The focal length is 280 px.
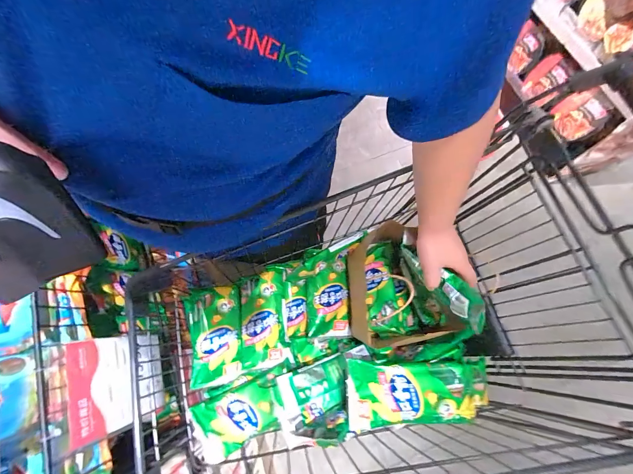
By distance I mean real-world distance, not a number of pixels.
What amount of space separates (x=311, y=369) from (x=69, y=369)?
1.230 feet

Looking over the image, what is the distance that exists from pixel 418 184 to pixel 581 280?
0.868ft

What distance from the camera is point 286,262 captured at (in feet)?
2.100

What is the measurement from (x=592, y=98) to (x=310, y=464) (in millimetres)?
1748

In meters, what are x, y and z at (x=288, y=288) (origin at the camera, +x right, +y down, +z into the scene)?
(-0.064, 0.117, 0.636)

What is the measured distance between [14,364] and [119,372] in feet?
0.433

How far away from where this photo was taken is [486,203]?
0.517 meters

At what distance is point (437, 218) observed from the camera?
1.376 feet

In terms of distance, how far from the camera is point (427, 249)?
0.442 meters

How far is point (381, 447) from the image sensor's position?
936mm

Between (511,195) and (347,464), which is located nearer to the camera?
(511,195)

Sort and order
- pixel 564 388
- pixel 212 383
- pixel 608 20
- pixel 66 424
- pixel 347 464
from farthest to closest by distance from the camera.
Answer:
pixel 608 20 > pixel 347 464 > pixel 212 383 > pixel 564 388 > pixel 66 424

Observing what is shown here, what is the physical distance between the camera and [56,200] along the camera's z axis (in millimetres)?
194

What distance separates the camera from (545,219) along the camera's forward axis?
427mm

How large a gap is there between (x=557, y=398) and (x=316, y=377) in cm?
40.1

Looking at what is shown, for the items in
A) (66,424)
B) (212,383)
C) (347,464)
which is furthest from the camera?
(347,464)

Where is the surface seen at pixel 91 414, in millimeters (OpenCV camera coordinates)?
(-330, 261, 415)

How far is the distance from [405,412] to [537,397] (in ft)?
0.799

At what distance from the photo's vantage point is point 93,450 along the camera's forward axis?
1.337 ft

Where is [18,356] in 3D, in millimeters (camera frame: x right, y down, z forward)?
(-421, 169, 401)

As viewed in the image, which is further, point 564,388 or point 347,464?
point 347,464

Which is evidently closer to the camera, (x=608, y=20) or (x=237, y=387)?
(x=237, y=387)

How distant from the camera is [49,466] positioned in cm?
34.6
